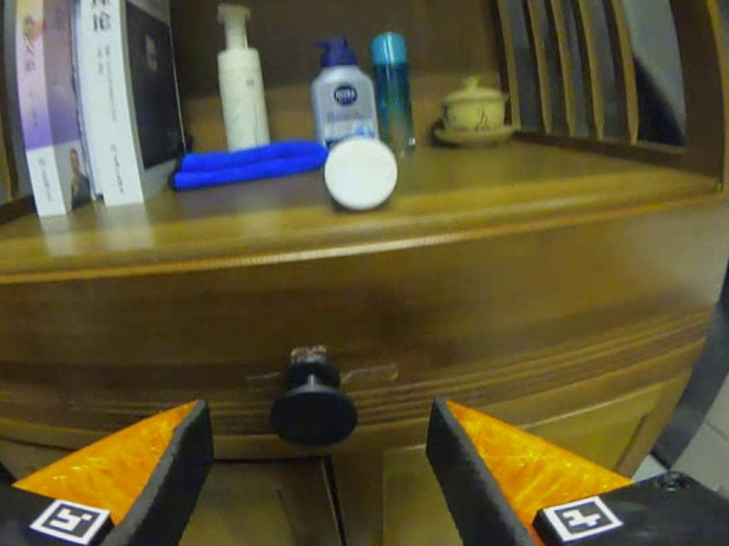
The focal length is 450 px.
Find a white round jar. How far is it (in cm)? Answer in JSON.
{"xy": [360, 173], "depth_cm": 22.5}
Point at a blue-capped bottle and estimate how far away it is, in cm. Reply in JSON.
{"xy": [345, 102], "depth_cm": 41.8}
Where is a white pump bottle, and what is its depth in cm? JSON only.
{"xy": [241, 82], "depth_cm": 41.4}
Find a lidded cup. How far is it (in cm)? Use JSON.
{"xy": [475, 109], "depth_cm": 43.8}
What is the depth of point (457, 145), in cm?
48.2
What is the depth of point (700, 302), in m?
0.217
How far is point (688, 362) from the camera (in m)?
0.233
